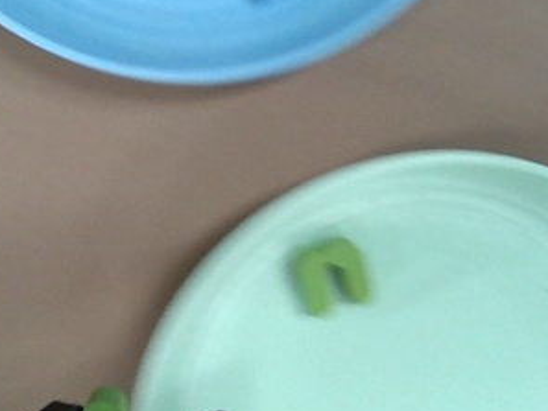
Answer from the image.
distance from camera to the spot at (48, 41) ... 201 mm.
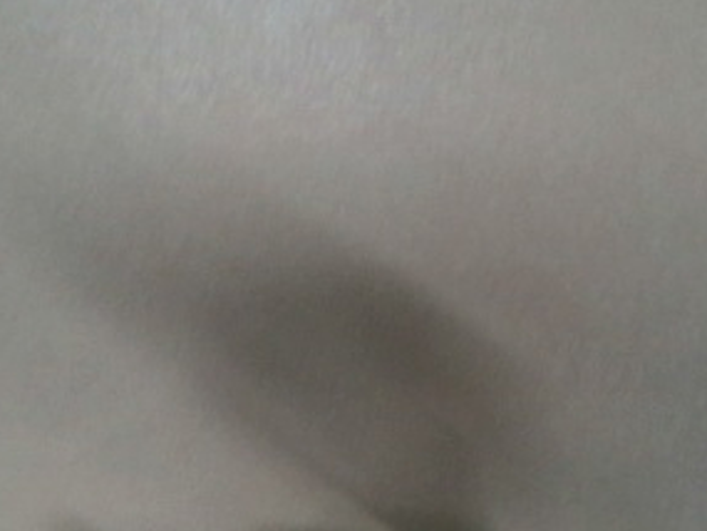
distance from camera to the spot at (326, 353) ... 169 mm.
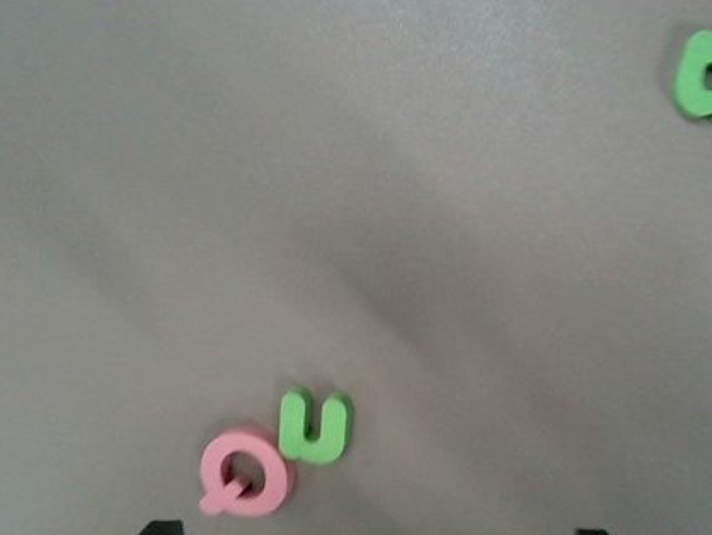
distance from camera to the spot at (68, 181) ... 246 mm.
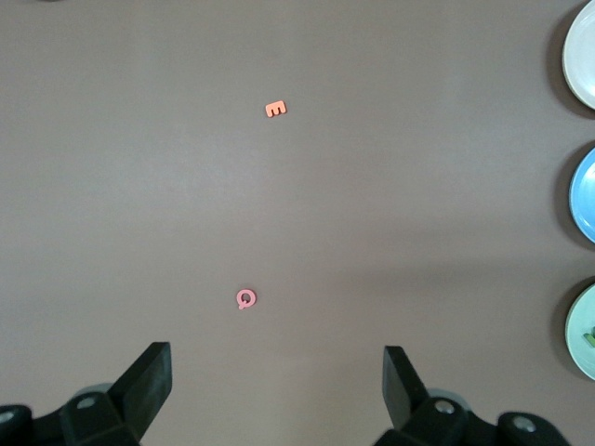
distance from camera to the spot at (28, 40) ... 611 mm.
